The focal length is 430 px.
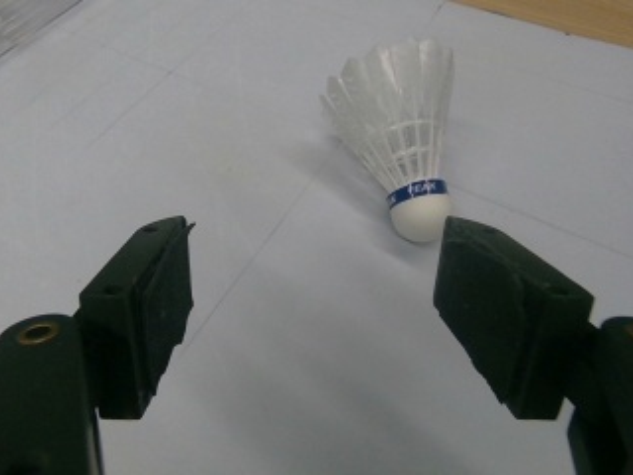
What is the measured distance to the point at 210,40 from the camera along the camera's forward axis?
0.903 ft

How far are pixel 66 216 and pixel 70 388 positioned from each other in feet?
0.58

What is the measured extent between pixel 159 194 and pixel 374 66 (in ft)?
0.39

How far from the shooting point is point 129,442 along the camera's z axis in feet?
0.50

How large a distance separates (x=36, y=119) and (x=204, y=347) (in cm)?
17.5

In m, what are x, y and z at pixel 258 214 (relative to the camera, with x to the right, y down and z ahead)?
(-0.028, -0.011, 0.205)

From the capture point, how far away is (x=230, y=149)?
226 mm

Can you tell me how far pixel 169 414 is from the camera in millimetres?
157

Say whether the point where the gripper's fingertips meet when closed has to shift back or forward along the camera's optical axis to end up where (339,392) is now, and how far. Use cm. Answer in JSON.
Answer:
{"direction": "forward", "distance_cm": 5.1}

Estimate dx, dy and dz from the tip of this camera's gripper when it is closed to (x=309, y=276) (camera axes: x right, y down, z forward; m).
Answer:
(-0.002, 0.010, 0.076)

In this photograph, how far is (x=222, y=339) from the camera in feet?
0.57

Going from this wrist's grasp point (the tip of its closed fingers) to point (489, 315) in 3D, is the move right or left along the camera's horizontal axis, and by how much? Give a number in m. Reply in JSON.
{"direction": "right", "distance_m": 0.035}

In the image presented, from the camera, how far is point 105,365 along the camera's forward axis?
0.07 meters

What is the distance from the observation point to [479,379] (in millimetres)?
169

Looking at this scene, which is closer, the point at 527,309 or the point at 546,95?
the point at 527,309

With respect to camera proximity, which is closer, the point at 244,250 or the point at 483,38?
the point at 244,250

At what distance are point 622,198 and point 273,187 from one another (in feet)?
0.54

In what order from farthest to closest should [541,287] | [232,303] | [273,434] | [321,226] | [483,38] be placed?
[483,38]
[321,226]
[232,303]
[273,434]
[541,287]

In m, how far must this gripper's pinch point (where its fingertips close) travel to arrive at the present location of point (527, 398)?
0.06

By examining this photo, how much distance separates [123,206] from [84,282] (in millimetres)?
42

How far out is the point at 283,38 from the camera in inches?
10.88

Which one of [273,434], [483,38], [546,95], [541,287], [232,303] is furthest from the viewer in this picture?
[483,38]

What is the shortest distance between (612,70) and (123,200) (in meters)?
0.28

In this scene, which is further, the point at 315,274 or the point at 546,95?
the point at 546,95

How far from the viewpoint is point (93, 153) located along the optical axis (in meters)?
0.22

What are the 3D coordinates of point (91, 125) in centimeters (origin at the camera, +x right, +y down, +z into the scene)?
(-12.8, -6.4, 23.4)

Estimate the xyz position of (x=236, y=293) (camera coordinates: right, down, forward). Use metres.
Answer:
(-0.035, 0.024, 0.183)
